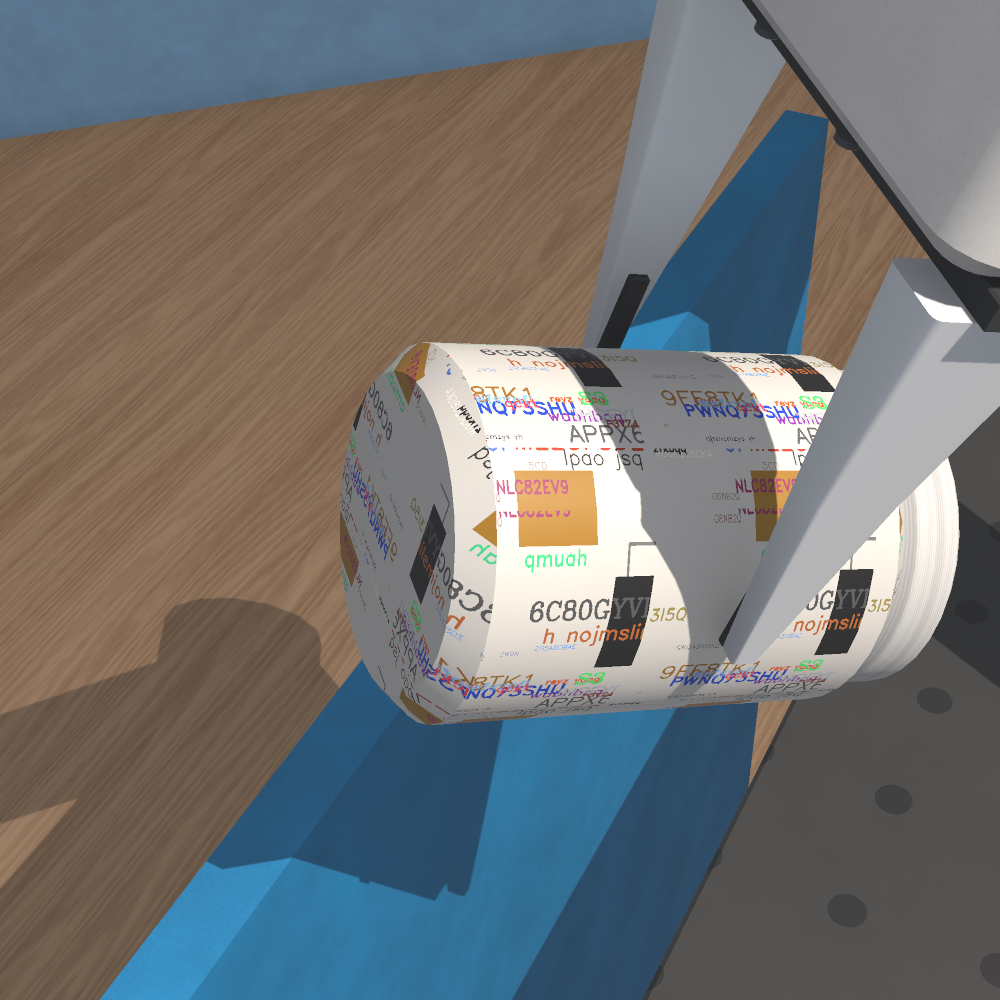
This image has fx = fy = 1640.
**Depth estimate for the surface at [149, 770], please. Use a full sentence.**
The depth at the surface at [149, 770] is 160.8 centimeters.

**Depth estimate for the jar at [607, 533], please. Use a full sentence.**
The depth at the jar at [607, 533] is 31.5 centimeters.

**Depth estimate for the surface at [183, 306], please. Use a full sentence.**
The depth at the surface at [183, 306] is 219.7 centimeters.

